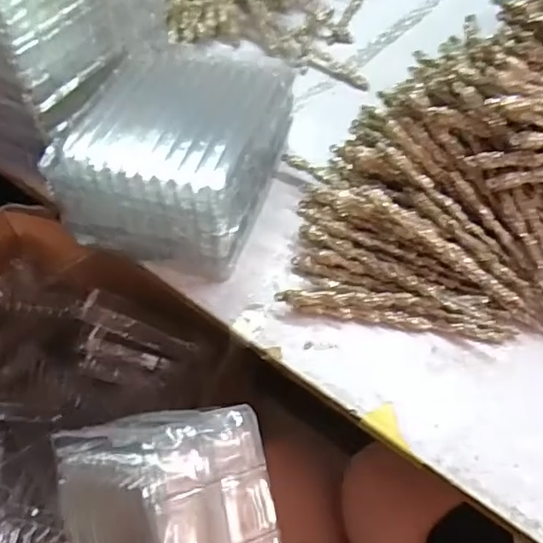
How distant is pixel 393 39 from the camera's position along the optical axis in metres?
0.63

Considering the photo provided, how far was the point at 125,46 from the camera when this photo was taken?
1.599 feet

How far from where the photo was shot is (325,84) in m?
0.59

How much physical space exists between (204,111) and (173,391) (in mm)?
356

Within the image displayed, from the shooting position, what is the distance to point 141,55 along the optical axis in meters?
0.49

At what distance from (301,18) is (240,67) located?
7.97 inches

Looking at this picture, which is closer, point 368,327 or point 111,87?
point 368,327

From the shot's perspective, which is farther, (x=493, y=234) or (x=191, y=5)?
(x=191, y=5)

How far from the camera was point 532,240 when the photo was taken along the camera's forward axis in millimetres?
401

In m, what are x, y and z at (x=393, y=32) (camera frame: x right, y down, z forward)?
(0.140, -0.277, 0.640)

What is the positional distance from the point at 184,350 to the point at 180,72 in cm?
32.7

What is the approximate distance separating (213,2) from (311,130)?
201 mm

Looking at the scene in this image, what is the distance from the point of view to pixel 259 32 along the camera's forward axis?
0.63 metres

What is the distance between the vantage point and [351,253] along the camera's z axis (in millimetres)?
433

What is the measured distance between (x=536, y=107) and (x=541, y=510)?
256mm

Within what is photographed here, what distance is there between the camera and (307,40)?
0.62 meters

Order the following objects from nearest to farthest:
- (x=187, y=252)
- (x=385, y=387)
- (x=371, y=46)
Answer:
(x=385, y=387) → (x=187, y=252) → (x=371, y=46)

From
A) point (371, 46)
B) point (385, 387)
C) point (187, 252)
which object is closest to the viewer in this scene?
point (385, 387)

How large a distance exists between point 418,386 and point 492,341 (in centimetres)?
6.9

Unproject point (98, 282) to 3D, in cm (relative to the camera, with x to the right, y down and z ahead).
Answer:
(-23.4, 1.4, 75.2)

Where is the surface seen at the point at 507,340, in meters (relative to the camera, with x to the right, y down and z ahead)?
(0.174, 0.051, 0.408)

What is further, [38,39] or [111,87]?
[111,87]

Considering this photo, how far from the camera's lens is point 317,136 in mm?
561
